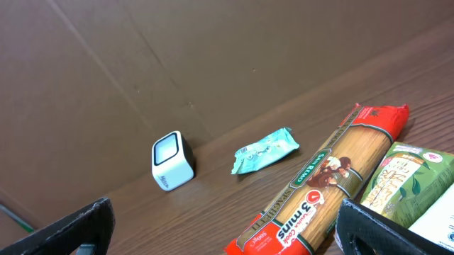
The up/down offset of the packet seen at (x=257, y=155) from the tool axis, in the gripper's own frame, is 16.0 centimeters down.
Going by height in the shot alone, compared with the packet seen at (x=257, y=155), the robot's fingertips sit lower.
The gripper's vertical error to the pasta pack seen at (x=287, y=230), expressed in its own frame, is 14.0 centimeters down.
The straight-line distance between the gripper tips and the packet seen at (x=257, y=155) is 34.8 centimeters.
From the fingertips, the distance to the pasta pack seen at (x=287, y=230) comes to 19.3 centimeters.
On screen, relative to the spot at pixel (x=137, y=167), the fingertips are lower.
